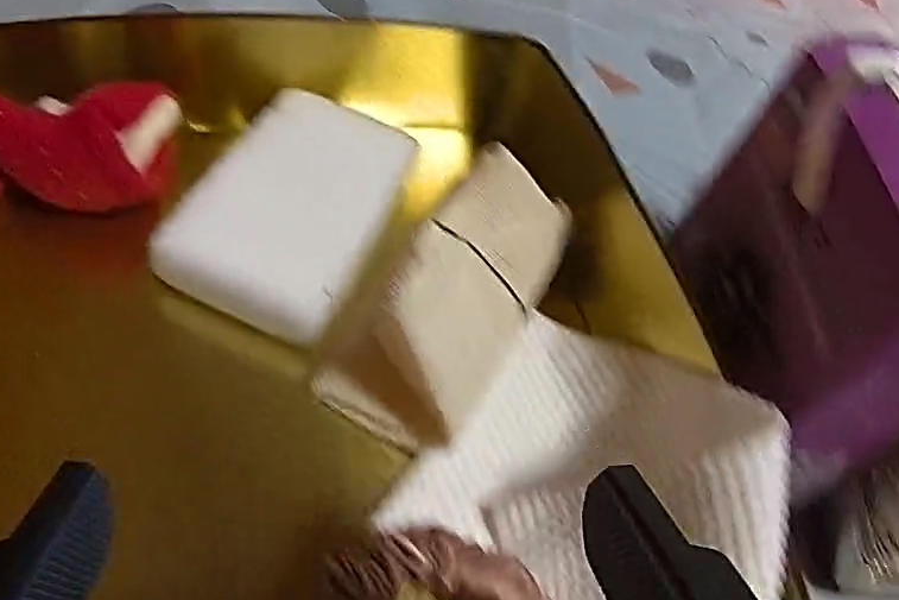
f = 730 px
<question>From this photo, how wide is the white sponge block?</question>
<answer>~0.058 metres</answer>
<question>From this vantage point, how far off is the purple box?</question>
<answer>~0.144 metres</answer>
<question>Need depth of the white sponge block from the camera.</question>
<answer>~0.222 metres</answer>
